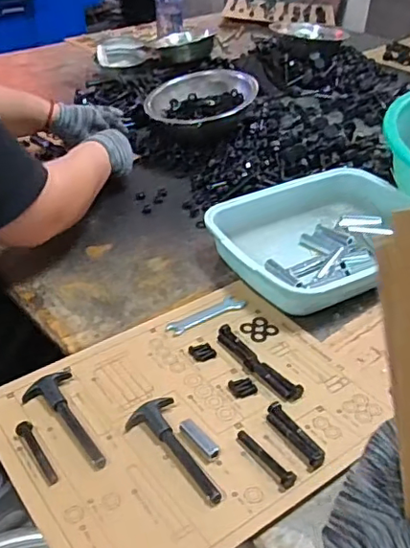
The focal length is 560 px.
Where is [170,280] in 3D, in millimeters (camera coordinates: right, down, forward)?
(-48, 10, 799)

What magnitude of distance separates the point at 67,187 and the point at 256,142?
457 millimetres

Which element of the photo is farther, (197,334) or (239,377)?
(197,334)

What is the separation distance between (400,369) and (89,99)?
1260 mm

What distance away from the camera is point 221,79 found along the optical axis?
1.148 metres

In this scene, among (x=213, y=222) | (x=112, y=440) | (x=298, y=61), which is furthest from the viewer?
(x=298, y=61)

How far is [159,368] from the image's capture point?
0.650 m

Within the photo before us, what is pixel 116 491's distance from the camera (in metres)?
0.514

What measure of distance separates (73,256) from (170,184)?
10.99 inches

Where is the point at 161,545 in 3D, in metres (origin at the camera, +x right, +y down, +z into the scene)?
(-0.038, 0.235, 0.470)

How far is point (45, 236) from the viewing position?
0.782 m

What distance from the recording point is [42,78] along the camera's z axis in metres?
1.572

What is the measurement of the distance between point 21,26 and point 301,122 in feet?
6.246

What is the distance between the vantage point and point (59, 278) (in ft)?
2.642

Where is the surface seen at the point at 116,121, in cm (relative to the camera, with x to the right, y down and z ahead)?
(-17.9, -30.7, 116.4)

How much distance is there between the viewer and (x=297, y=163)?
3.542 feet

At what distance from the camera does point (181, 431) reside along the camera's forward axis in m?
0.565

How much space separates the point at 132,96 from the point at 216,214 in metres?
0.630

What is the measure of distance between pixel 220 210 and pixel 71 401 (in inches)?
14.61

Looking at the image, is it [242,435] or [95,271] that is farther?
[95,271]

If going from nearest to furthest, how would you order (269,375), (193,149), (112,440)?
(112,440) → (269,375) → (193,149)

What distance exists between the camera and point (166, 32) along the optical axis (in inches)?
65.13
